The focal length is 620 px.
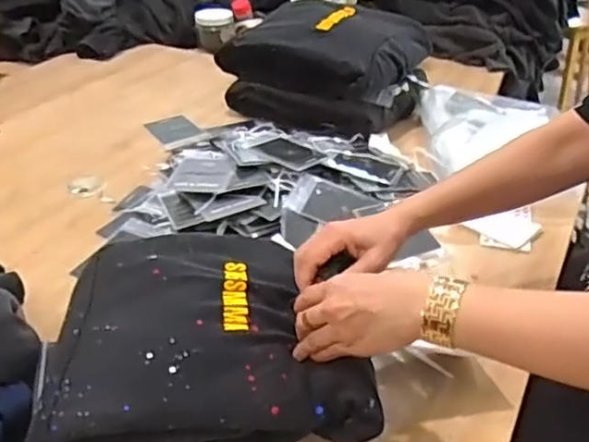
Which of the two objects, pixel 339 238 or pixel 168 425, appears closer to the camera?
pixel 168 425

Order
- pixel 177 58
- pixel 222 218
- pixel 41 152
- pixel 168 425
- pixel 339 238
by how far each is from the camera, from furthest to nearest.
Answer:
pixel 177 58
pixel 41 152
pixel 222 218
pixel 339 238
pixel 168 425

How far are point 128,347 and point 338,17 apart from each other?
2.511 feet

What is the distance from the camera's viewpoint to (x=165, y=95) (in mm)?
1229

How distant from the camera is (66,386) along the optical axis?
1.761 ft

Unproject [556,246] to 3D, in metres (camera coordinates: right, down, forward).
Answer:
(0.346, 0.033, 0.814)

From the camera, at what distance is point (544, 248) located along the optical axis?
0.81 metres

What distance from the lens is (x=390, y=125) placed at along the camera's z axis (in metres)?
1.10

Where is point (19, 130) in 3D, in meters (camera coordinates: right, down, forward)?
(-0.493, -0.162, 1.133)

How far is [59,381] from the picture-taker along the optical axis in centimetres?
54.6

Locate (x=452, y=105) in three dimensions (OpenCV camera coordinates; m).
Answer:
(0.275, -0.200, 1.070)

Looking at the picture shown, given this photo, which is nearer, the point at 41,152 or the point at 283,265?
the point at 283,265

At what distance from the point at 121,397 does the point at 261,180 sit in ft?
1.46

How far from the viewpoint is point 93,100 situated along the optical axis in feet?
4.01

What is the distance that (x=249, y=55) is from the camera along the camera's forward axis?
1.11 meters

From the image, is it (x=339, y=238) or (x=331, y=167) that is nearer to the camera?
(x=339, y=238)

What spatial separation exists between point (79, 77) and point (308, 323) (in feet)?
3.21

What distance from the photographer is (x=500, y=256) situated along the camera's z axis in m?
0.81

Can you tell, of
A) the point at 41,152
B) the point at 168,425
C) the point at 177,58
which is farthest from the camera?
the point at 177,58

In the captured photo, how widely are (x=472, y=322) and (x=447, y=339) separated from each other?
2.4cm

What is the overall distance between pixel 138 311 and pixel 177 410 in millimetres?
113

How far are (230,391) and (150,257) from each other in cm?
18.5

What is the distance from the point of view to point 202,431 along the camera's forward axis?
1.685 ft
